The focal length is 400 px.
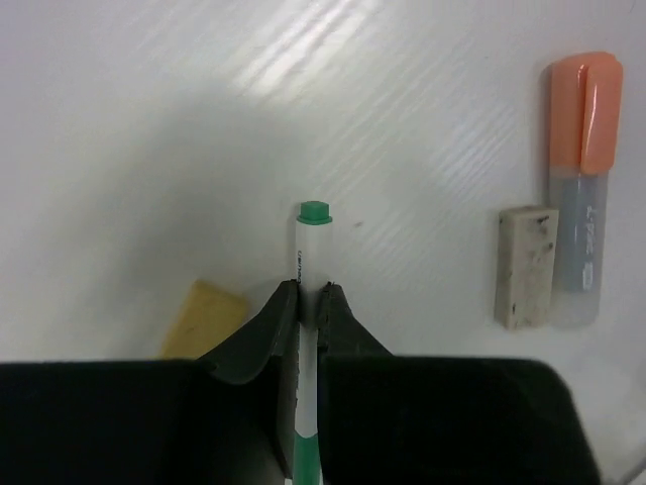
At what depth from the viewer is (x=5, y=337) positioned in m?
0.14

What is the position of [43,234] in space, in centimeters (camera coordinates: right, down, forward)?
(-9.7, -0.3, 13.5)

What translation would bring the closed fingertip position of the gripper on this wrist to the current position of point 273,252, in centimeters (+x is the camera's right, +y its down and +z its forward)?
(-1.4, -1.5, 0.3)

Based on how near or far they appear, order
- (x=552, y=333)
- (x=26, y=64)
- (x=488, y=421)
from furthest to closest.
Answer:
(x=552, y=333), (x=26, y=64), (x=488, y=421)

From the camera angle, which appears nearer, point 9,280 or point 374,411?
point 374,411

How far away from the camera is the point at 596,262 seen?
0.560ft

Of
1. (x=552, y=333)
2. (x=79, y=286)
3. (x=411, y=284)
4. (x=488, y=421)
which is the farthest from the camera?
(x=552, y=333)

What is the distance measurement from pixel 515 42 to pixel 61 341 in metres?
0.20

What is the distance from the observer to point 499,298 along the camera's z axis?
17.8cm

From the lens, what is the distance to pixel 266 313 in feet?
0.36

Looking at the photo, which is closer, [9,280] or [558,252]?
[9,280]

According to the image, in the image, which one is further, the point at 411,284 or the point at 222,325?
the point at 411,284

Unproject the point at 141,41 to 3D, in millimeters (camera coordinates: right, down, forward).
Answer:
(-59, -64, 125)

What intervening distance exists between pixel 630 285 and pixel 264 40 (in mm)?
203

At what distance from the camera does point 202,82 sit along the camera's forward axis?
0.13 m

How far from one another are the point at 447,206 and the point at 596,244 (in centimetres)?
6.8

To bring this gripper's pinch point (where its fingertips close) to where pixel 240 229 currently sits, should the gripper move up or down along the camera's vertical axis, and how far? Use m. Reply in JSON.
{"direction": "up", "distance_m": 0.023}

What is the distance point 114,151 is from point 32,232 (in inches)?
1.57

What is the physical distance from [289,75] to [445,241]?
91mm

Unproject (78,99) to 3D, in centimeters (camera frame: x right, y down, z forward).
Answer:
(-8.0, -4.6, 12.6)

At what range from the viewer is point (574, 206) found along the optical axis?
162 mm

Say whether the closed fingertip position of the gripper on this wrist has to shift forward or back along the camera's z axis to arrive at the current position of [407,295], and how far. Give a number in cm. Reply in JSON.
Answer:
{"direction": "forward", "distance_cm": 2.0}

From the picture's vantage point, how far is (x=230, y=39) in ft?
0.43

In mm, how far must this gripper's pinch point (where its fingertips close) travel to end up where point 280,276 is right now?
14

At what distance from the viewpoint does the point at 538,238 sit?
164 millimetres

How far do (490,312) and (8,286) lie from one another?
19.2 centimetres

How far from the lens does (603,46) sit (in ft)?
0.52
